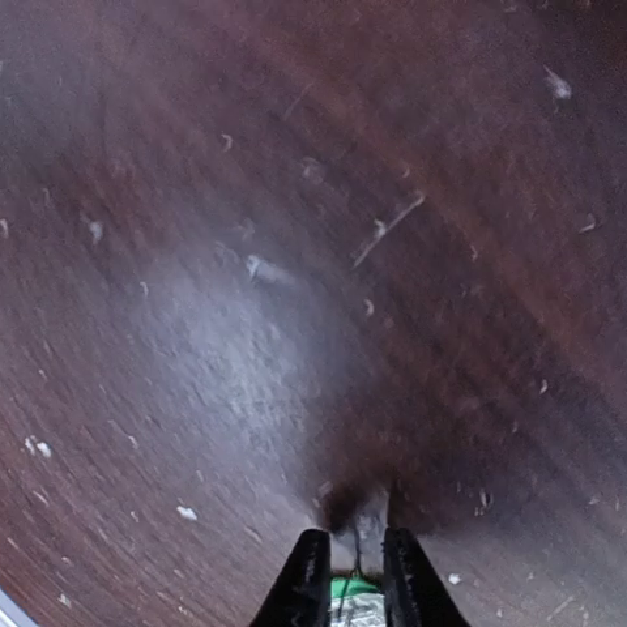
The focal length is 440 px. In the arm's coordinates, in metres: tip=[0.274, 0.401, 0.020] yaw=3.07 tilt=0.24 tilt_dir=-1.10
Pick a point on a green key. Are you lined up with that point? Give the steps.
Green key: at (354, 592)
Where the gripper would land: (359, 531)
Error right in the image ≈ 0.000 m
Error up in the image ≈ -0.021 m
Image right, in the arm's axes = (cos(yaw), sin(yaw)) = (cos(3.07), sin(3.07)) = (-0.997, 0.072)
Image up, in the arm's axes = (-sin(yaw), cos(yaw)) = (-0.072, -0.997)
Move = error right × image right + error up × image up = 0.000 × (-0.997, 0.072) + (-0.021) × (-0.072, -0.997) = (0.002, 0.021) m
Target = tip + move = (0.274, 0.401) + (0.002, 0.021) = (0.276, 0.422) m
Distance to move = √(0.002² + 0.021²) = 0.021 m
Lined up (within 0.02 m)? 0.021 ≥ 0.02, so no
